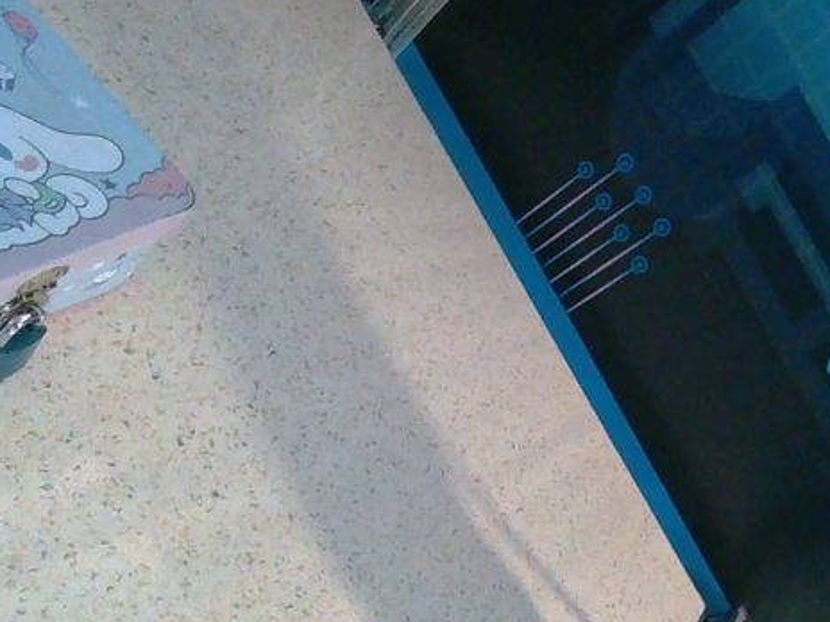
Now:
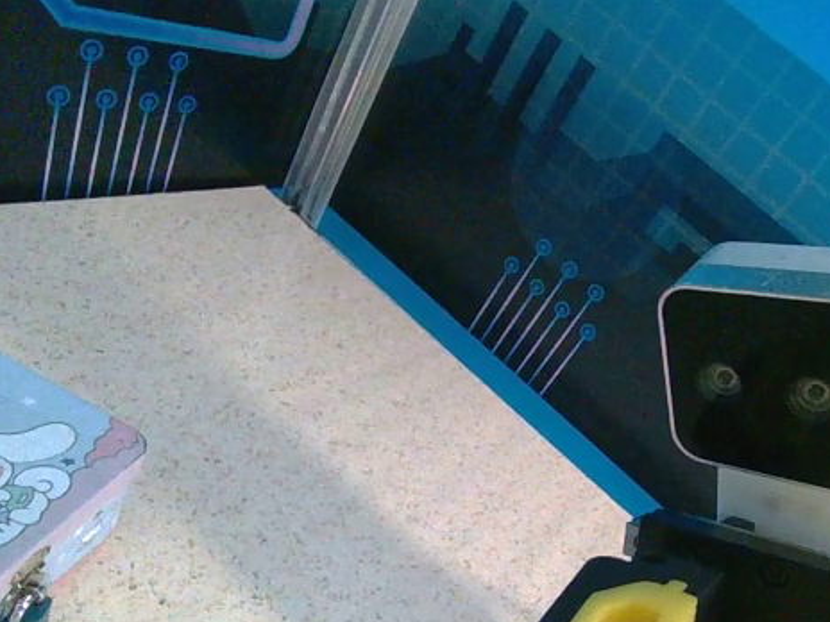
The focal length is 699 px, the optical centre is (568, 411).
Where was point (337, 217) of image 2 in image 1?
[418, 56]
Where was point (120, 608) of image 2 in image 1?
[110, 368]
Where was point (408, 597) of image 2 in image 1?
[400, 462]
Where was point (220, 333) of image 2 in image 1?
[278, 125]
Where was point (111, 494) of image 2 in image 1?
[143, 239]
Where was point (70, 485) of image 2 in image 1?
[106, 210]
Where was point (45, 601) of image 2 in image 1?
[40, 329]
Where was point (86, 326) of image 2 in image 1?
[141, 59]
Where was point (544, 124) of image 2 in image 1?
[673, 34]
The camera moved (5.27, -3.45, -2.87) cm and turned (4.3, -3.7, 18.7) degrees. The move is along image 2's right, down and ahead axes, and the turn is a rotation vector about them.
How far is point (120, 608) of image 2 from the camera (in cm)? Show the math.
Same point in image 1: (110, 368)
Lens distortion: small
Corrected for the turn = (110, 368) rotated by (-4.3, 3.7, -18.7) degrees = (187, 557)
Shift in x = 187 - 120 = 67 px
Pixels from centre = 187 - 568 = -381 px
Depth = (focal length * move right - pixels from centre * move ahead) / shift = (699 * 5.27 - (-381) * (-2.87)) / 67 = (3683.73 - 1093.47) / 67 = 2590.26 / 67 = 38.7 cm
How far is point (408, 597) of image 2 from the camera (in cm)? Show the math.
Same point in image 1: (400, 462)
Lens distortion: small
Corrected for the turn = (400, 462) rotated by (-4.3, 3.7, -18.7) degrees = (478, 557)
Shift in x = 478 - 408 = 70 px
Pixels from centre = 478 - 568 = -90 px
Depth = (focal length * move right - pixels from centre * move ahead) / shift = (699 * 5.27 - (-90) * (-2.87)) / 70 = (3683.73 - 258.3) / 70 = 3425.43 / 70 = 48.9 cm
